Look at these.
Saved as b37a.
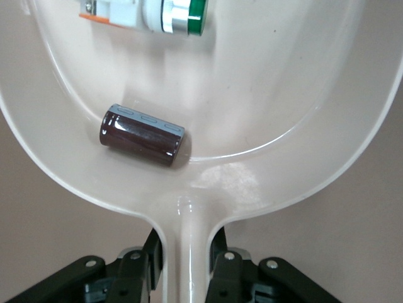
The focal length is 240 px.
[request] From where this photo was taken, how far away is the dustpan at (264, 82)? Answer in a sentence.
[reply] Measured from the camera, the dustpan at (264, 82) is 17 centimetres away.
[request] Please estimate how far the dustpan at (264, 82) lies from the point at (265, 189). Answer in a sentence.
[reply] The distance from the dustpan at (264, 82) to the point at (265, 189) is 7 centimetres.
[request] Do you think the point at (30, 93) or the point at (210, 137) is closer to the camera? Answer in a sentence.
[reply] Of the point at (30, 93) and the point at (210, 137), the shallower in depth is the point at (30, 93).
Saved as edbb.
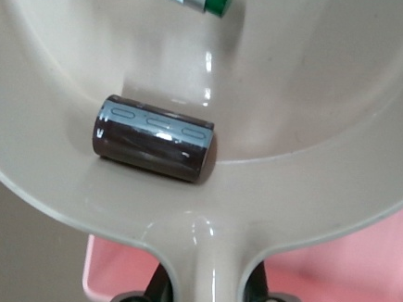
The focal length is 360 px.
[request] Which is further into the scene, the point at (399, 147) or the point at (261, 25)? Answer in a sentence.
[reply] Of the two, the point at (399, 147) and the point at (261, 25), the farther is the point at (261, 25).
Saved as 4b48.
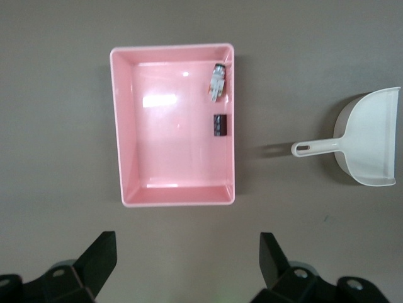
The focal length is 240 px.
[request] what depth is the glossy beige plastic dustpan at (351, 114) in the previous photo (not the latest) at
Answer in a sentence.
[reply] The estimated depth of the glossy beige plastic dustpan at (351, 114) in the previous photo (not the latest) from the camera is 17 centimetres.
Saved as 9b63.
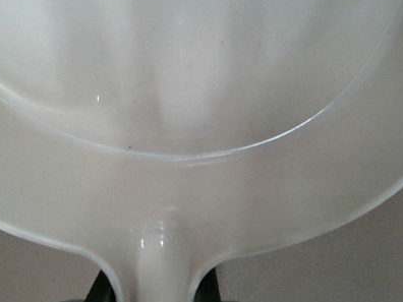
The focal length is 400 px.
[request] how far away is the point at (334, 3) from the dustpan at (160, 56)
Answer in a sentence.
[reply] The actual distance between the dustpan at (160, 56) and the point at (334, 3) is close to 8 centimetres.
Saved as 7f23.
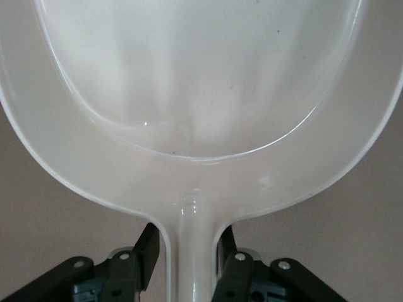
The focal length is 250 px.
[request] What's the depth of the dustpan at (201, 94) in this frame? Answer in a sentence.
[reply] The dustpan at (201, 94) lies at roughly 17 centimetres from the camera.
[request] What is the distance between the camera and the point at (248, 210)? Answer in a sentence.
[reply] Along the camera's viewing axis, the point at (248, 210) is 14 centimetres out.
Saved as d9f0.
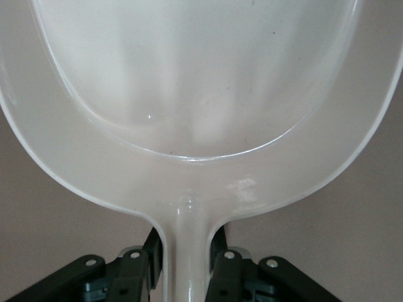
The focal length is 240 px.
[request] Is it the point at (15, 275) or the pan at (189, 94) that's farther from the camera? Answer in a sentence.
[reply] Depth comparison of the point at (15, 275) and the pan at (189, 94): the farther is the point at (15, 275).
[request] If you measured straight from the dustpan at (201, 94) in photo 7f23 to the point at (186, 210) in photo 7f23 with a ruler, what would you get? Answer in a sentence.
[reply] The distance separating the dustpan at (201, 94) in photo 7f23 and the point at (186, 210) in photo 7f23 is roughly 8 centimetres.
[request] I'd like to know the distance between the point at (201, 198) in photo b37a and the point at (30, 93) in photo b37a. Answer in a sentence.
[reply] Between the point at (201, 198) in photo b37a and the point at (30, 93) in photo b37a, the distance is 12 centimetres.
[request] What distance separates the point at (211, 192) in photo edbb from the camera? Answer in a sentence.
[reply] The distance between the lens and the point at (211, 192) in photo edbb is 17 centimetres.
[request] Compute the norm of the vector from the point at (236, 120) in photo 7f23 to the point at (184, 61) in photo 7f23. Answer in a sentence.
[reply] The distance separating the point at (236, 120) in photo 7f23 and the point at (184, 61) in photo 7f23 is roughly 5 centimetres.
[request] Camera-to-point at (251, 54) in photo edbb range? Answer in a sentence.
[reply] From where the picture was taken, the point at (251, 54) in photo edbb is about 17 centimetres away.
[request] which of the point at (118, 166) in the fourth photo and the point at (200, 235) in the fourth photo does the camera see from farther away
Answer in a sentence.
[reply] Depth comparison of the point at (118, 166) in the fourth photo and the point at (200, 235) in the fourth photo: the farther is the point at (118, 166) in the fourth photo.
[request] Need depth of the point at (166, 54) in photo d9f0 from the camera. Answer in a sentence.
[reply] The camera is separated from the point at (166, 54) in photo d9f0 by 17 centimetres.
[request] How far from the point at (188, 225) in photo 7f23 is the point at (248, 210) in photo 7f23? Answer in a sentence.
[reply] The point at (248, 210) in photo 7f23 and the point at (188, 225) in photo 7f23 are 4 centimetres apart.
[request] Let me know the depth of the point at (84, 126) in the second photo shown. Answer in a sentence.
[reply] The image puts the point at (84, 126) in the second photo shown at a depth of 18 centimetres.
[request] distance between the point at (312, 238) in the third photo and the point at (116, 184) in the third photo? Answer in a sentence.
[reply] The distance separating the point at (312, 238) in the third photo and the point at (116, 184) in the third photo is roughly 52 centimetres.
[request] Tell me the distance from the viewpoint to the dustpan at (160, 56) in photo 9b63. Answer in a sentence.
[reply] The range from the camera to the dustpan at (160, 56) in photo 9b63 is 18 centimetres.
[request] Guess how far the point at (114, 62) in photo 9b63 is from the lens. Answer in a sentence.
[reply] The camera sees the point at (114, 62) in photo 9b63 at a depth of 18 centimetres.
